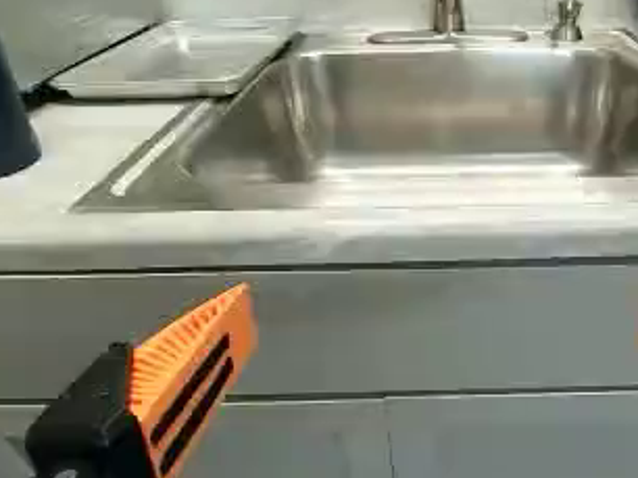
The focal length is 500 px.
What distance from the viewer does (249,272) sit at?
0.439m

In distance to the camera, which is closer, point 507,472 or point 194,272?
point 194,272

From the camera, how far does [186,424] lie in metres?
0.156

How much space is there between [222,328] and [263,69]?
23.62 inches

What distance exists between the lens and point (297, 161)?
2.713 feet

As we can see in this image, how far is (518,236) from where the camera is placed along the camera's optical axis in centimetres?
37.3

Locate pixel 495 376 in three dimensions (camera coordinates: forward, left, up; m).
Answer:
(0.460, -0.165, -0.132)

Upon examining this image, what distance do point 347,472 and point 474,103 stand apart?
1.812ft

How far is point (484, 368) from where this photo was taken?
45.6cm

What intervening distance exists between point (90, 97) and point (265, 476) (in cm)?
49.1

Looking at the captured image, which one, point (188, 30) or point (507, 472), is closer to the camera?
point (507, 472)

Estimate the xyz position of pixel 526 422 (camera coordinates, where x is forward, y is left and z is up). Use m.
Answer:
(0.486, -0.207, -0.187)

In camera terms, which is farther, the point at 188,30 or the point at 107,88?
the point at 188,30

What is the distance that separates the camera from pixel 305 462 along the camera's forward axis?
0.568m

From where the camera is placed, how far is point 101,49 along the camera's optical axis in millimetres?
764

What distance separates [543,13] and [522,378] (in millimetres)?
648

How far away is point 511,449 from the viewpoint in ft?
1.682
